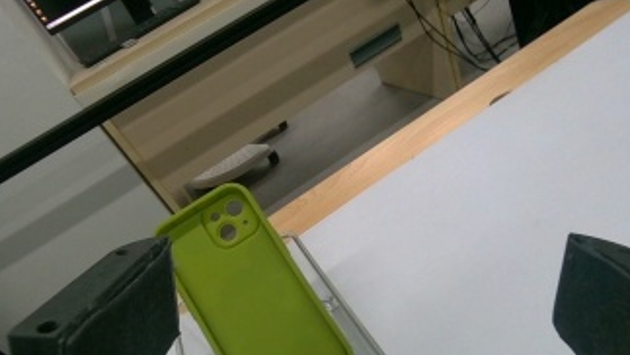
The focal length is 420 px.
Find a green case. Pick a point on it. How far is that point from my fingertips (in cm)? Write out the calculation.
Where the fingertips would meet: pixel (355, 255), depth: about 11.4 cm
Green case: pixel (281, 350), depth: about 27.9 cm
Forward = object depth - fingertip depth = 27.9 - 11.4 = 16.5 cm
Right of the fingertips: about -3.4 cm
Down from the fingertips: about 7.3 cm
Straight-line distance = sqrt(forward^2 + right^2 + down^2) = sqrt(16.5^2 + (-3.4)^2 + 7.3^2) = 18.4 cm
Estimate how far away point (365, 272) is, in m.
0.347
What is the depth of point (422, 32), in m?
1.539
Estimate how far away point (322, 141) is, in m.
2.003
